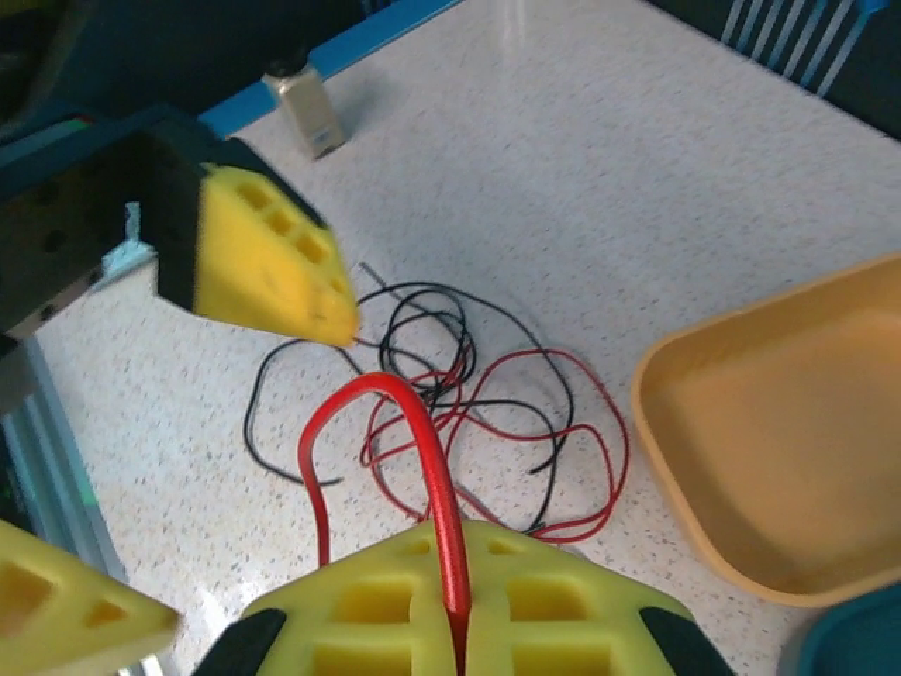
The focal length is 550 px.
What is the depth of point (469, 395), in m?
0.41
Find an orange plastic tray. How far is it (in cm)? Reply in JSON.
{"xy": [767, 404], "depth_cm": 37.8}
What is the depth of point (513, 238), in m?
0.47
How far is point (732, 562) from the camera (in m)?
0.34
